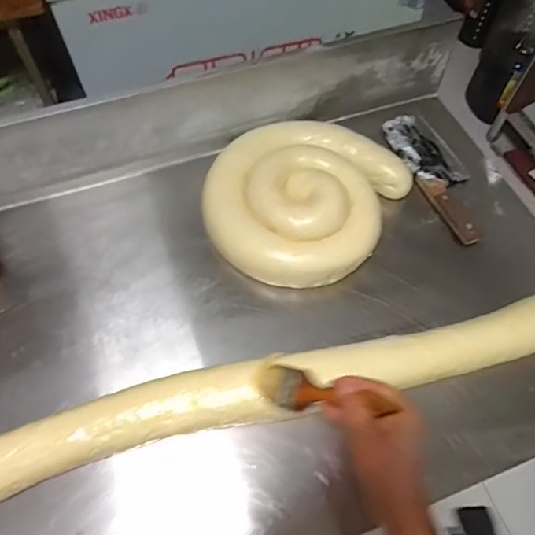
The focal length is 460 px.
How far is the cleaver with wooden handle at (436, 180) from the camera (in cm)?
75.9
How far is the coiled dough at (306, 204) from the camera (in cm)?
69.9
